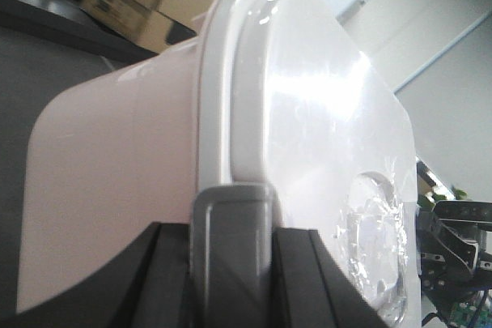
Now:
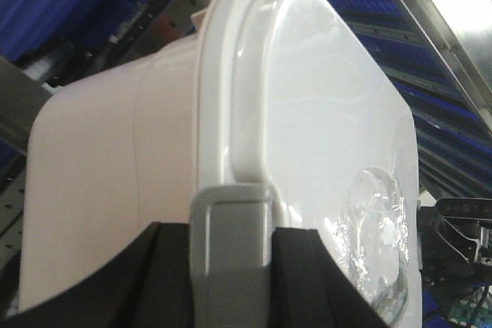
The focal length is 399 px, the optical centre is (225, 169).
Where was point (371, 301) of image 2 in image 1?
[370, 302]
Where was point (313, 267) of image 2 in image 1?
on the gripper
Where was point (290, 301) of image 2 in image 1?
on the gripper
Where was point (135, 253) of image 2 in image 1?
on the gripper
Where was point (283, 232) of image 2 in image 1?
on the gripper
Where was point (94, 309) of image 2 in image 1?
on the gripper
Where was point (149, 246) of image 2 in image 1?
on the gripper
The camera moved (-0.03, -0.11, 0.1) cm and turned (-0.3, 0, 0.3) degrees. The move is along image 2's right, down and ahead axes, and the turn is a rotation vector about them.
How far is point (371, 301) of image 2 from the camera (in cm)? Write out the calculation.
Same point in image 1: (370, 302)
Lens distortion: small
Without the rotation = (370, 302) rotated by (0.3, 0, -0.3) degrees = (370, 299)
Shift in y = 299 - 301 = -2 px, too small to triangulate
Depth ≈ 19.3 cm
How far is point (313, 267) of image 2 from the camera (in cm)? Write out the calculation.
Same point in image 1: it moves with the camera, so can't triangulate
Depth ≈ 8.9 cm
